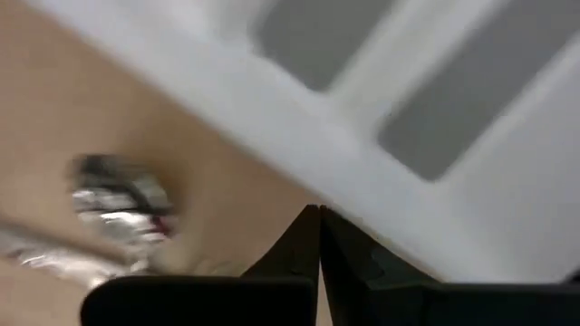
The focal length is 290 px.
The point at (344, 79) has a depth from the camera of 10.1 centimetres.
In camera coordinates, the point at (382, 262) has a depth of 6.5 centimetres.
The distance from the camera to the point at (104, 290) is 3.5 centimetres.
In camera coordinates, the point at (231, 49) has a depth of 9.7 centimetres.
Measured from the camera, the point at (493, 302) is 3.6 centimetres away.
